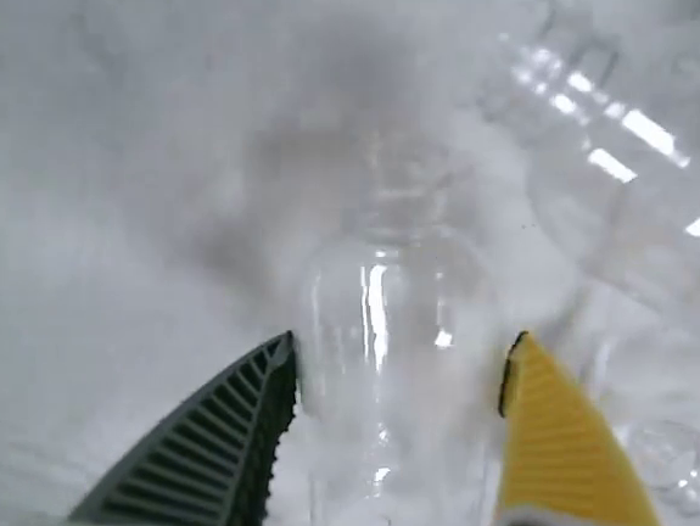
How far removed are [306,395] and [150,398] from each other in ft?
0.136

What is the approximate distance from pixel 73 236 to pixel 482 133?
0.307 feet

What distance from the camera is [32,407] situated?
14.3 centimetres

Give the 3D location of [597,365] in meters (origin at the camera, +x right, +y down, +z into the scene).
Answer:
(0.063, 0.026, 0.141)

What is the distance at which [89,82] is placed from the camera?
11.1cm

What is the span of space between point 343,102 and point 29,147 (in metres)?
0.067

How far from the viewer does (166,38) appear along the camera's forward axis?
4.24 inches

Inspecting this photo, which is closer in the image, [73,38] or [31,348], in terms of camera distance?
[73,38]

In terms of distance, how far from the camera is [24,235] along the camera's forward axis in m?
0.124

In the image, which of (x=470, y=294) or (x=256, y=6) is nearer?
(x=256, y=6)

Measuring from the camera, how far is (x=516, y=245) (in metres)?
0.128

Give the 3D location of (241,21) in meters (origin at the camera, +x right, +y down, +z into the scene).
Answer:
(-0.021, -0.047, 0.107)

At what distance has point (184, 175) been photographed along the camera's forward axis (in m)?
0.119

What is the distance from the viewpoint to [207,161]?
118mm

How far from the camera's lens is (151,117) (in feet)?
0.374

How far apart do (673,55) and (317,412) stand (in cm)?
11.2

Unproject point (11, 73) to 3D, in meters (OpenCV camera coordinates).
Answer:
(-0.068, -0.038, 0.109)

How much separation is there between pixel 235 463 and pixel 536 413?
0.056m

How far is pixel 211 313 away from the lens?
13.3cm

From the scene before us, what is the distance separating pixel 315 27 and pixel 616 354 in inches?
4.18
